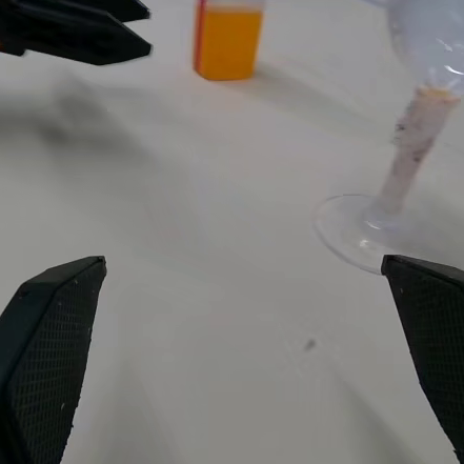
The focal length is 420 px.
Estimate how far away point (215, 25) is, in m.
0.355
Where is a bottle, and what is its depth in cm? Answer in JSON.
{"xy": [230, 7], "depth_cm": 35.0}
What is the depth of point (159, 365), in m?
0.146
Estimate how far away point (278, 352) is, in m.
0.157
